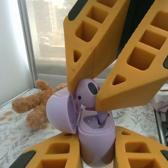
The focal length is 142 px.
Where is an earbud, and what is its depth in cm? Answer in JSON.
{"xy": [86, 92], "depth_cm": 7.1}
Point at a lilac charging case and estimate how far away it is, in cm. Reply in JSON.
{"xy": [96, 139], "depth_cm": 6.7}
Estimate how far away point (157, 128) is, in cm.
53.1
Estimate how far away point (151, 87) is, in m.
0.067
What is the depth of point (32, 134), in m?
0.504
